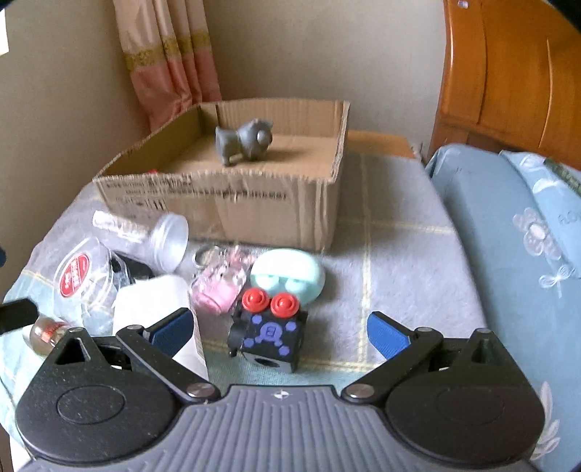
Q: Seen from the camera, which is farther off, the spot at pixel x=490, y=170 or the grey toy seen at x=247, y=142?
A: The spot at pixel x=490, y=170 sits farther back.
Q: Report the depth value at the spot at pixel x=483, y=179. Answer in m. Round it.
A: Close to 0.50 metres.
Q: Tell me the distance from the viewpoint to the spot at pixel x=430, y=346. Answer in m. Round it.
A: I'd estimate 0.07 metres.
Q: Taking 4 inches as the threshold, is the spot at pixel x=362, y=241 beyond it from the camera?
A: Yep
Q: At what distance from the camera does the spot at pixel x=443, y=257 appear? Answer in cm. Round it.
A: The camera is 23 centimetres from the spot at pixel x=443, y=257.
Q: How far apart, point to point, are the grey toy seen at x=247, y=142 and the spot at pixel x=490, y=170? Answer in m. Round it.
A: ~0.62 metres
